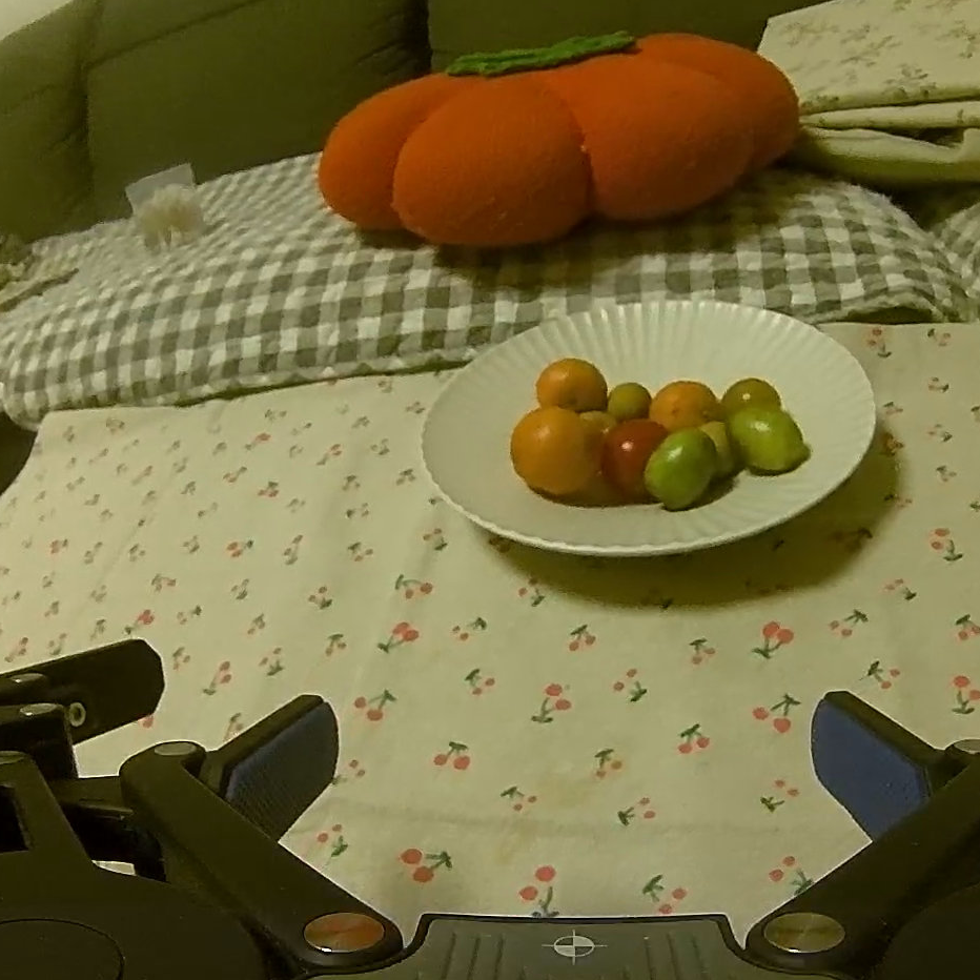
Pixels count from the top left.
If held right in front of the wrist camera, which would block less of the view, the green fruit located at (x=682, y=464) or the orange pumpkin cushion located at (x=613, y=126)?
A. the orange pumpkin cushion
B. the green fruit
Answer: B
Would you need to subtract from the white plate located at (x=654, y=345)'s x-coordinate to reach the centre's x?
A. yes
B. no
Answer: A
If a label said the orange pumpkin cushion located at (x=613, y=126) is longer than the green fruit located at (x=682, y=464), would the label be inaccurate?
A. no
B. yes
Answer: A
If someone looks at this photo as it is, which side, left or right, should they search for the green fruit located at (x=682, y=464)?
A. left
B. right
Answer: B
